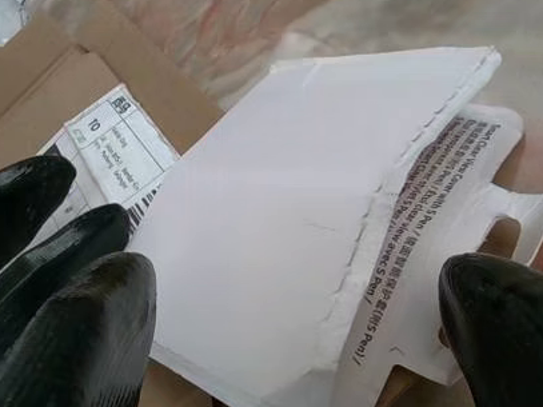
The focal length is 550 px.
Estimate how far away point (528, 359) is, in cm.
7.0
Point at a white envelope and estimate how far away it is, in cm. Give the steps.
Pixel: (287, 238)
Endpoints: (229, 405), (456, 48)
Span in pixels = sqrt((456 - 229)**2 + (405 - 48)**2) = 423 px
True span ~ 9.8 cm
Depth = focal length * true span / span in pixels = 550 * 9.8 / 423 = 12.7 cm
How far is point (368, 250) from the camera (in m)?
0.105
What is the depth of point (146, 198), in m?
0.209
